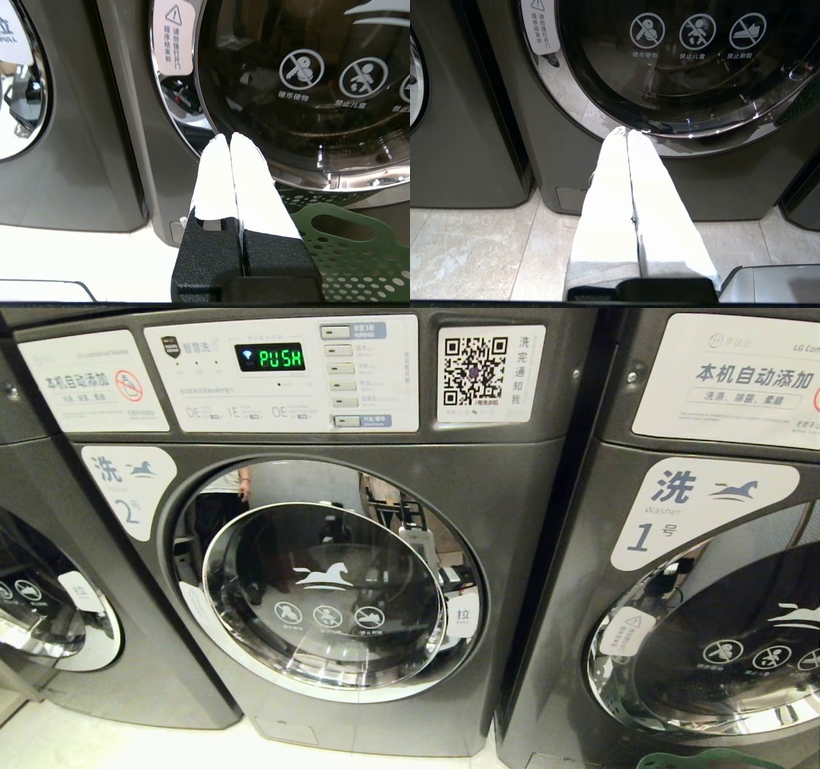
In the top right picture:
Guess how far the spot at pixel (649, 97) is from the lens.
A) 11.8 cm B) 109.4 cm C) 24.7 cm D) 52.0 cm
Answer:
D)
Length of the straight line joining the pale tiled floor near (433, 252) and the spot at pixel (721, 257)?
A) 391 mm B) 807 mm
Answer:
B)
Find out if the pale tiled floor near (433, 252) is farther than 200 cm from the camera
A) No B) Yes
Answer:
A)
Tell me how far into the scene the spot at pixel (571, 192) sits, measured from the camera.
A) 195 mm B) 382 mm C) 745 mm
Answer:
C)
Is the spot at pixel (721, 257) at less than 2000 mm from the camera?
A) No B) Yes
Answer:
B)
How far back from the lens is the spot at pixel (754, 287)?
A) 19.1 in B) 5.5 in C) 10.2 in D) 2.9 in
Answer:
A)
